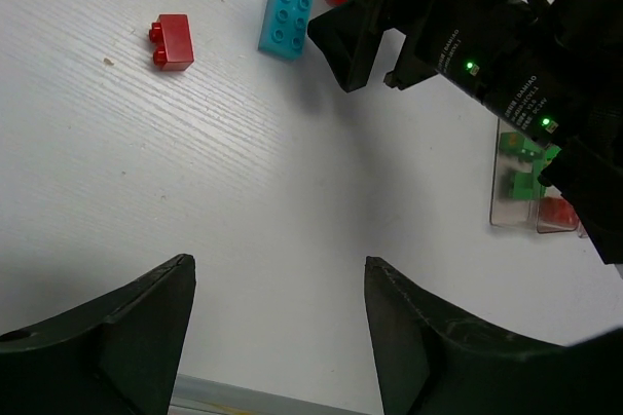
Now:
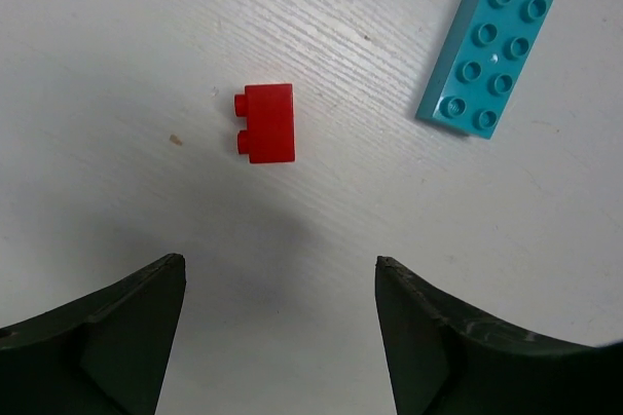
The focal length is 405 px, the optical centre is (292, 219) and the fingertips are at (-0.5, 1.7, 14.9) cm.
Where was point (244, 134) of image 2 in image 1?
[160, 48]
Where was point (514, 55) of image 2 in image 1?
[303, 7]
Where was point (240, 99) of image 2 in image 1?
[155, 25]
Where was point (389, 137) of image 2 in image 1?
[244, 61]
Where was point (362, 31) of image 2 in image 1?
out of view
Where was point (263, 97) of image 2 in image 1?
[170, 22]
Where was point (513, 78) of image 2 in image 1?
[305, 20]
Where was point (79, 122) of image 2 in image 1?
[34, 49]
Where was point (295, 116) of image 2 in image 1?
[191, 35]
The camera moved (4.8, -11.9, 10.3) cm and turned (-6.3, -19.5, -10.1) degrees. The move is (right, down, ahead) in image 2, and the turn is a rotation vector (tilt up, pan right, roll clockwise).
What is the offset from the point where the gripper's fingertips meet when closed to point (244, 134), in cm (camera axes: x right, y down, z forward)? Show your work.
Match in image 1: (160, 48)
Lens distortion: small
Corrected for the turn = (160, 48) rotated by (6.3, 19.5, 10.1) degrees = (335, -8)
Parallax in y = -8 - 134 = -142 px
Pixels from centre = -8 - 219 = -227 px
Depth = (focal length * move down - pixels from centre * move ahead) / parallax = (405 * (-11.9) - (-227) * 10.3) / (-142) = (-4819.5 - (-2338.1)) / (-142) = -2481.4 / (-142) = 17.5 cm
Right of the camera = (x - centre x) * depth / focal length = (244 - 292) * 17.5 / 405 = -2.1 cm
Down from the camera = (y - centre y) * depth / focal length = (134 - 219) * 17.5 / 405 = -3.7 cm
From the fingertips = (right, down, depth) - fingertips = (-2.1, -3.7, 17.5) - (-0.5, 1.7, 14.9) = (-1.6, -5.4, 2.6) cm
Between the fingers? no
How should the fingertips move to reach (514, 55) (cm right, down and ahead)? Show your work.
Match in image 1: (303, 7)
Lens distortion: small
Corrected for the turn = (303, 7) rotated by (6.3, 19.5, 10.1) degrees = (503, -57)
Parallax in y = -57 - 55 = -112 px
Pixels from centre = -57 - 219 = -276 px
Depth = (focal length * move down - pixels from centre * move ahead) / parallax = (405 * (-11.9) - (-276) * 10.3) / (-112) = (-4819.5 - (-2842.8)) / (-112) = -1976.7 / (-112) = 17.6 cm
Right of the camera ~ 9.7 cm
Down from the camera ~ -7.3 cm
From the fingertips = (right, down, depth) - fingertips = (9.7, -7.3, 17.6) - (-0.5, 1.7, 14.9) = (10.2, -9.0, 2.7) cm
Between the fingers? no
